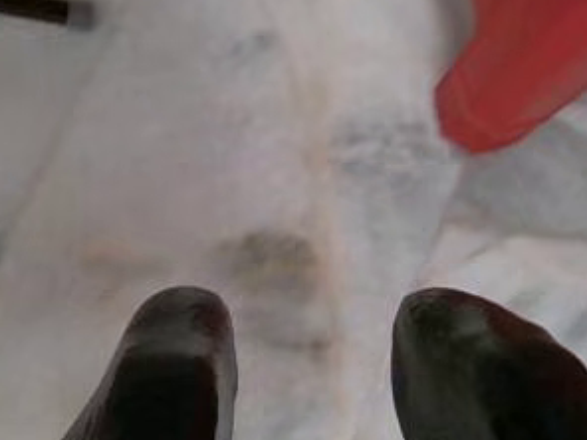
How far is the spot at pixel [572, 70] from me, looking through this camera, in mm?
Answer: Close to 562 mm.
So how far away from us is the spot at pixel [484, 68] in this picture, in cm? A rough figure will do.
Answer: That's 61 cm.
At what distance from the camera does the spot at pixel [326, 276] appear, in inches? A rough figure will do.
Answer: Maybe 27 in.
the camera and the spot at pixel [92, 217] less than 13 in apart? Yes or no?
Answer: No
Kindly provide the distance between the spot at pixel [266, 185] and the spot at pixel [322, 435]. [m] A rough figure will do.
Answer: Best guess: 0.21 m.
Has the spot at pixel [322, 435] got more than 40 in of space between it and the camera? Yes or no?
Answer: No
